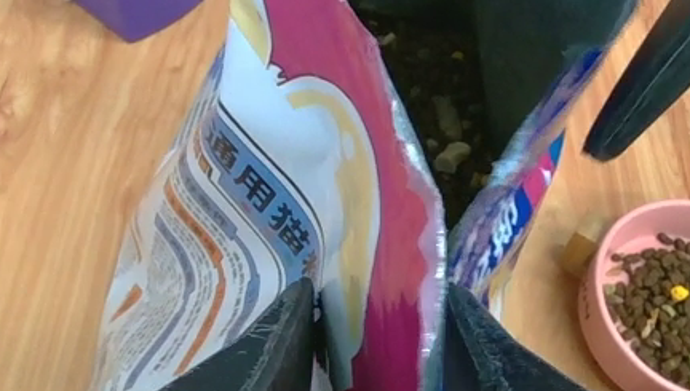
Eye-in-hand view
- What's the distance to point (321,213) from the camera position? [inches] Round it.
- 6 in
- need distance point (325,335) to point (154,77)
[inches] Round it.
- 16 in
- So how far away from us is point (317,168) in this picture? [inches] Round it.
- 6 in
